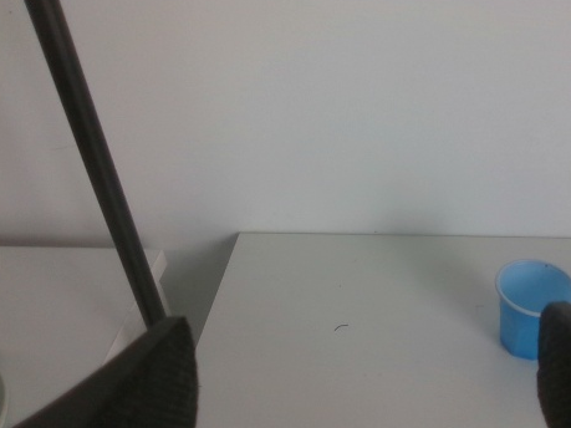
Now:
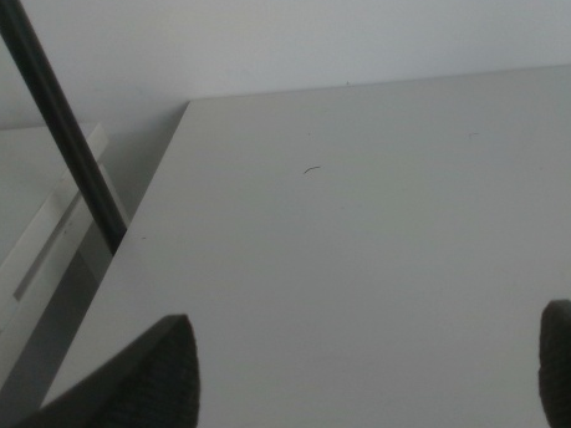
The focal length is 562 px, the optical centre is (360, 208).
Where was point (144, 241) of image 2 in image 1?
[202, 393]
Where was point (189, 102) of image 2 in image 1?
[239, 233]
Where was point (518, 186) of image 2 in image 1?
[515, 371]
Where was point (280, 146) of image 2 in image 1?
[316, 295]
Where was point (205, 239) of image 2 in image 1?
[252, 397]
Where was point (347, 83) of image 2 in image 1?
[377, 229]
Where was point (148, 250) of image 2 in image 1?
[205, 404]
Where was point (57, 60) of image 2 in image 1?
[131, 192]
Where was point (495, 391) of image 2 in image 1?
out of view
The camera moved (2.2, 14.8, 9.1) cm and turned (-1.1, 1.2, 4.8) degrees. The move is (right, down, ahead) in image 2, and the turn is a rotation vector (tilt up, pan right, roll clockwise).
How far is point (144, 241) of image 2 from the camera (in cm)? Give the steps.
In image 1: (202, 393)
Lens distortion: small
Corrected for the turn = (202, 393) rotated by (1.1, -1.2, -4.8) degrees = (206, 395)
Parallax in y = 395 - 241 = 154 px
Pixels from centre = 395 - 208 = 187 px
Depth = (focal length × move down - pixels from centre × move ahead) / parallax = (562 × 14.8 - 187 × 9.1) / 154 = (8317.6 - 1701.7) / 154 = 6615.9 / 154 = 43.0 cm
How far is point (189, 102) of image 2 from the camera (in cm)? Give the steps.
In image 1: (239, 233)
Lens distortion: small
Corrected for the turn = (239, 233) rotated by (1.1, -1.2, -4.8) degrees = (229, 233)
Parallax in y = 233 - 102 = 131 px
Pixels from centre = 233 - 208 = 25 px
Depth = (focal length × move down - pixels from centre × move ahead) / parallax = (562 × 14.8 - 25 × 9.1) / 131 = (8317.6 - 227.5) / 131 = 8090.1 / 131 = 61.8 cm
